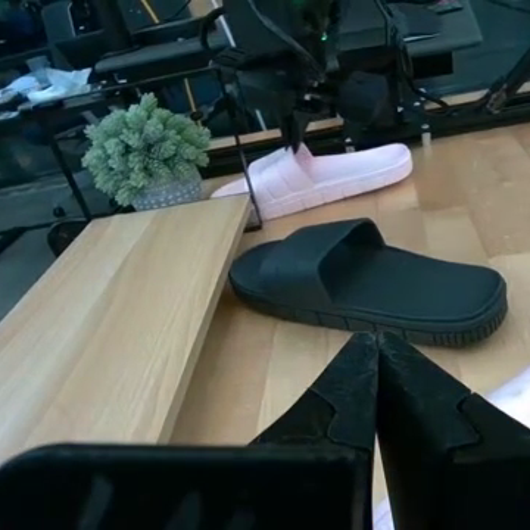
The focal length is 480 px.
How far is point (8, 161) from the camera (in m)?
3.335
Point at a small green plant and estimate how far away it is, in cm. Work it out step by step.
Pixel: (147, 147)
Edge pixels: (93, 175), (193, 122)
Size in the image = sqrt((193 - 93)^2 + (175 - 122)^2) = 113 px
Real size ≈ 13.6 cm
Depth = focal length * real size / size in the image = 480 * 13.6 / 113 = 57.8 cm
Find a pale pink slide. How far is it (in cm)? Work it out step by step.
Pixel: (302, 181)
Edge pixels: (254, 190), (406, 147)
Size in the image = sqrt((406 - 254)^2 + (190 - 147)^2) = 158 px
Real size ≈ 19.6 cm
Depth = focal length * real size / size in the image = 480 * 19.6 / 158 = 59.5 cm
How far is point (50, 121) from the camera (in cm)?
188.4
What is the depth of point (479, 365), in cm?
33.2
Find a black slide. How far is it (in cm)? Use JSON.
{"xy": [324, 277], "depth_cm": 36.8}
